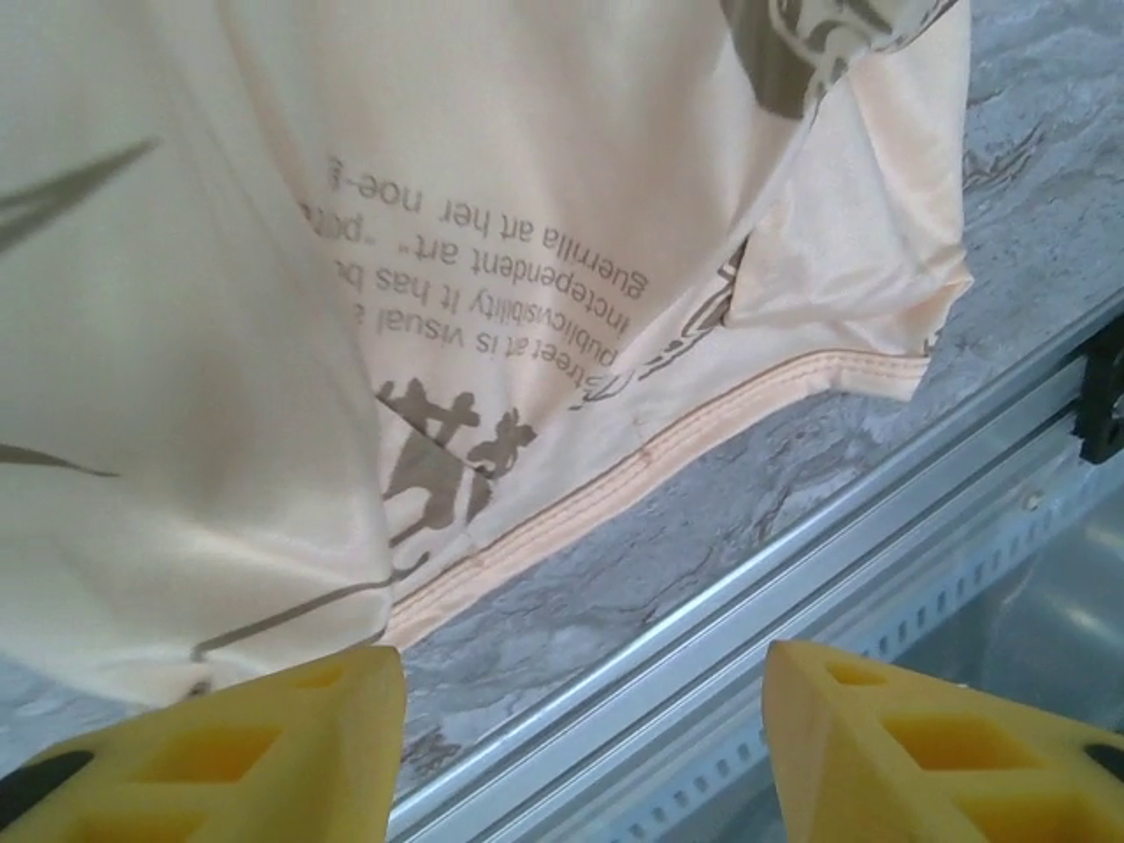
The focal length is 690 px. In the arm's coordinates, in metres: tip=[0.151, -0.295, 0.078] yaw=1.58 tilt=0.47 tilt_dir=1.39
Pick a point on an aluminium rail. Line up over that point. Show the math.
Aluminium rail: at (843, 580)
Spot straight below the gripper: (437, 446)
Error right in the picture: about 0.146 m
Error up in the picture: about -0.105 m
Picture right, in the arm's axes = (cos(yaw), sin(yaw)) = (cos(1.58), sin(1.58)) = (-0.009, 1.000)
Picture up, in the arm's axes = (-sin(yaw), cos(yaw)) = (-1.000, -0.009)
Move = error right * picture right + error up * picture up = 0.146 * (-0.009, 1.000) + (-0.105) * (-1.000, -0.009) = (0.104, 0.147) m
Target = tip + move = (0.151, -0.295) + (0.104, 0.147) = (0.255, -0.148) m
Distance to move = sqrt(0.104^2 + 0.147^2) = 0.180 m
Lined up before the move (within 0.02 m)? 0.180 >= 0.02, so no
